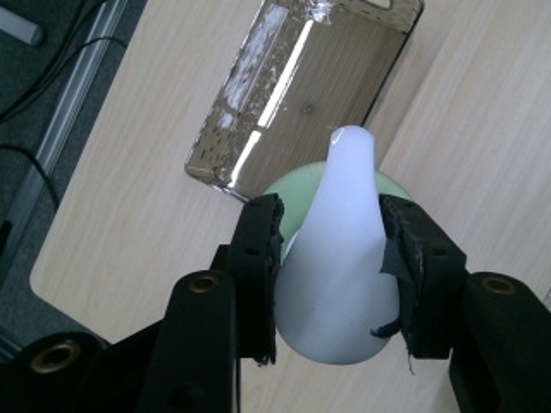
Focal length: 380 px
(1) Can you see the tray?
Solution: yep
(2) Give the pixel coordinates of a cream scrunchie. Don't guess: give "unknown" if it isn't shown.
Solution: unknown
